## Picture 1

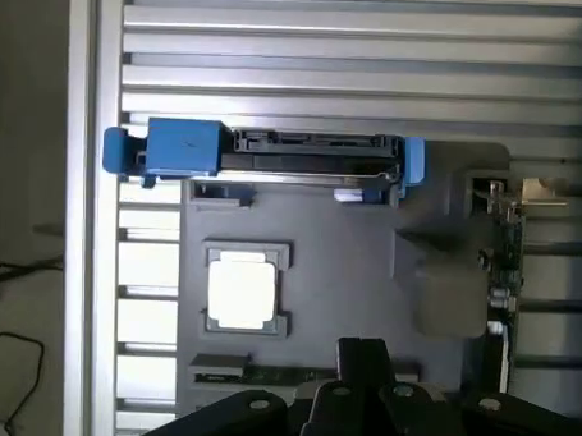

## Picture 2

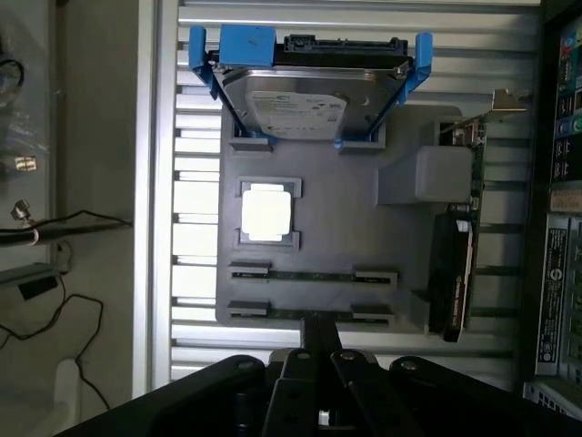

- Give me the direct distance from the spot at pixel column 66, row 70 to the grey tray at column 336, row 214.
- About 125.6 cm
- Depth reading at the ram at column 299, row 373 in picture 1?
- About 33.6 cm
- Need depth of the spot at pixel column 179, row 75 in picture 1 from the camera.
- About 34.4 cm
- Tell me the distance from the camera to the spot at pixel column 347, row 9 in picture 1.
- About 33.3 cm
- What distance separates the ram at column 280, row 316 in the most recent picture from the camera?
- About 32.3 cm
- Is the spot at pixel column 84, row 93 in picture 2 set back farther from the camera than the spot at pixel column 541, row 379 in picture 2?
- Yes
